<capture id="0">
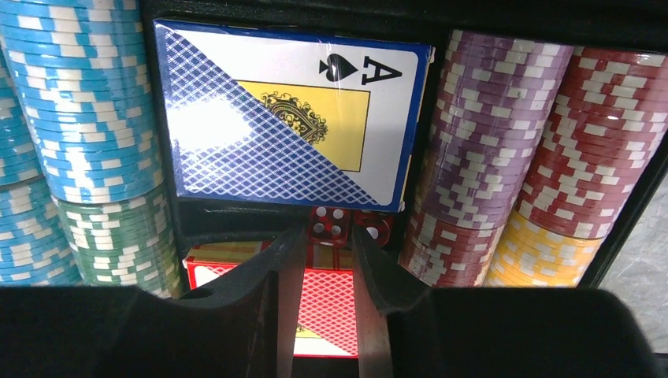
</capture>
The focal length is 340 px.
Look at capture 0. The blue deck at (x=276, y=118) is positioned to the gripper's left.
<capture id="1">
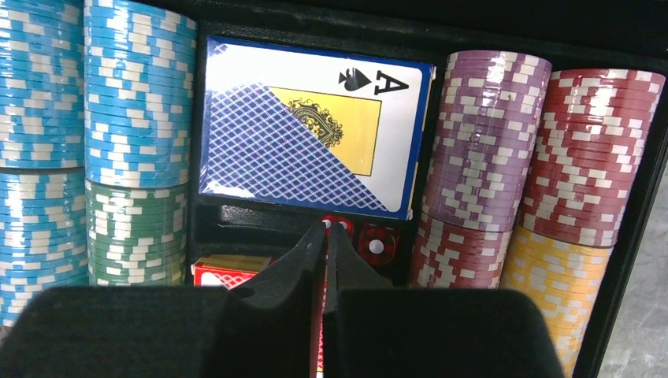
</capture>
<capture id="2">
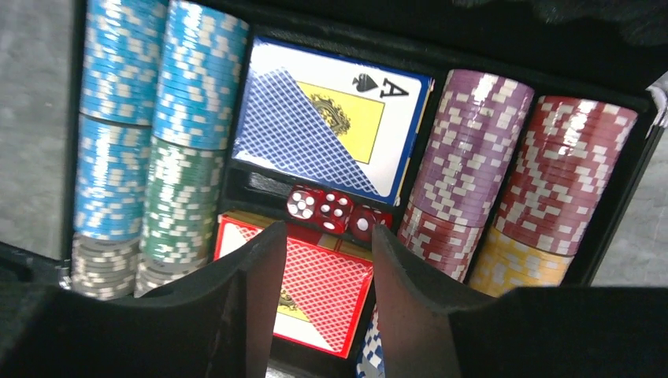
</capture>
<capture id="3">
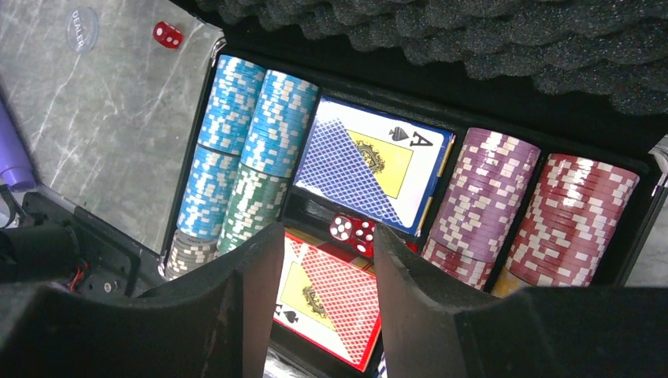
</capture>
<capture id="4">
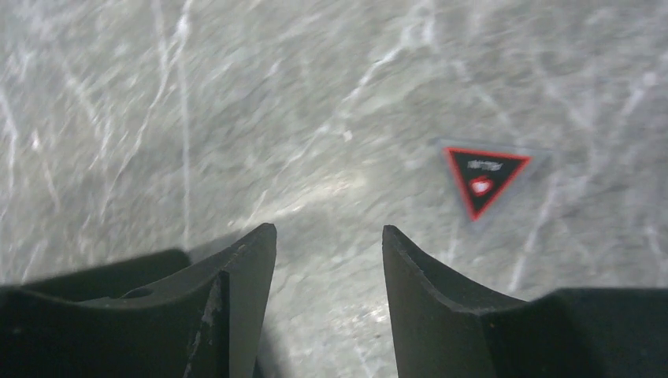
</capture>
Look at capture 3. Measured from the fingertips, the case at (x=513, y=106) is 119 mm away.
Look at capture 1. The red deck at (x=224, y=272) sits 50 mm from the gripper's fingertips.
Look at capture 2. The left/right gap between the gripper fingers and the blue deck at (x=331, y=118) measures 1 mm right.
